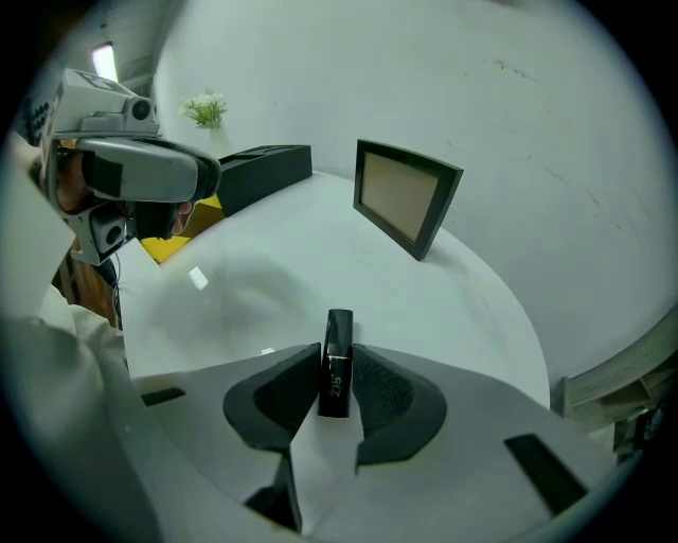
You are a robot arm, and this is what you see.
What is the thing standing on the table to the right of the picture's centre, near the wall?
It is a picture frame with a dark border and a plain beige front.
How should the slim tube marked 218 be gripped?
Gently, by its sides, without crushing it.
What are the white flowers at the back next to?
A black box.
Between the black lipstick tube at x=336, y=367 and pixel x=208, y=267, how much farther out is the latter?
It's 7.3 centimetres deeper.
